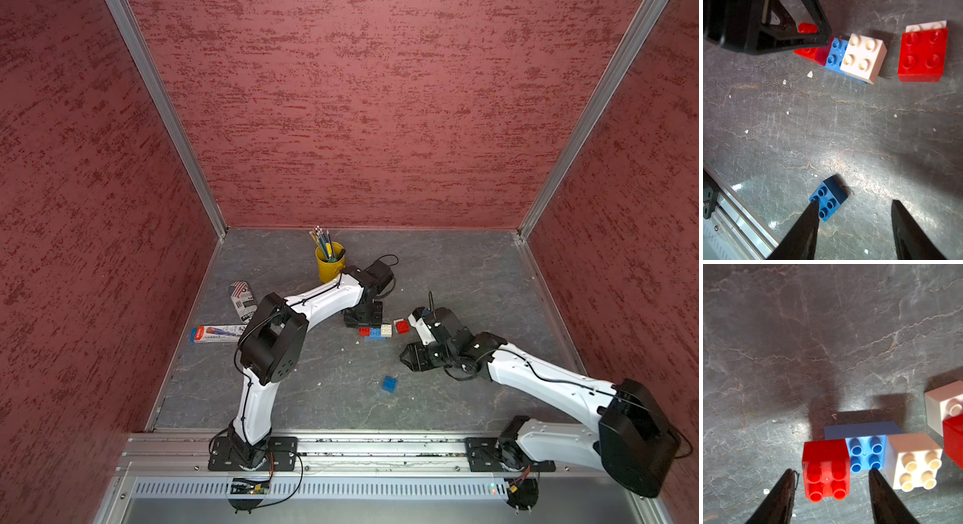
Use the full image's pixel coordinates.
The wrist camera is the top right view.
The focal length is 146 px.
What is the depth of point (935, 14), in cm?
14.0
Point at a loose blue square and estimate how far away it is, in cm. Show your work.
Position in the image: (828, 198)
Edges: (817, 188), (838, 207)
Size in pixels = sqrt((838 - 817)**2 + (207 - 188)**2) = 28 px
Physical size ~ 3.1 cm
Distance = focal length * physical size / size in pixels = 146 * 3.1 / 28 = 16.2 cm
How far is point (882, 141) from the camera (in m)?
0.161
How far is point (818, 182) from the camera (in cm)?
19.6
